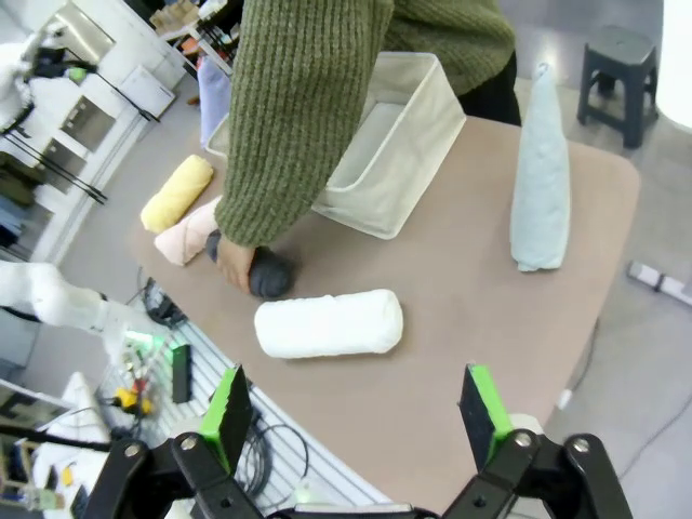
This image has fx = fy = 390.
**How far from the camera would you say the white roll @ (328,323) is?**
523 mm

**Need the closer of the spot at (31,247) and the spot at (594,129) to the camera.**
the spot at (594,129)

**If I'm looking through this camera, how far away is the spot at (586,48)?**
1179 mm

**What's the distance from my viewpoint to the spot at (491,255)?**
536 mm

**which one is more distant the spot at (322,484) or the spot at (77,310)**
the spot at (77,310)

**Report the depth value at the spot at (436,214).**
606 mm

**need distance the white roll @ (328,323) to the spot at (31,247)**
4383 mm

